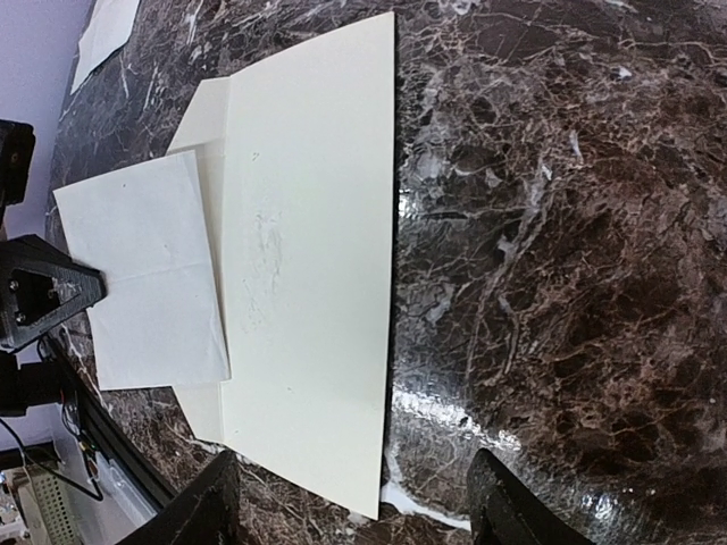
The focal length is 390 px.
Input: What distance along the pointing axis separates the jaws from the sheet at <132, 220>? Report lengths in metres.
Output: 0.127 m
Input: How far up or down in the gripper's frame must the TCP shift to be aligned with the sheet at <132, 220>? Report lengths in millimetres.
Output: 30 mm up
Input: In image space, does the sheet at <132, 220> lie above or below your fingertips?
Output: above
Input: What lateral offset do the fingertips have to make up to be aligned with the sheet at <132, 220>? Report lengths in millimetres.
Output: 126 mm to the left
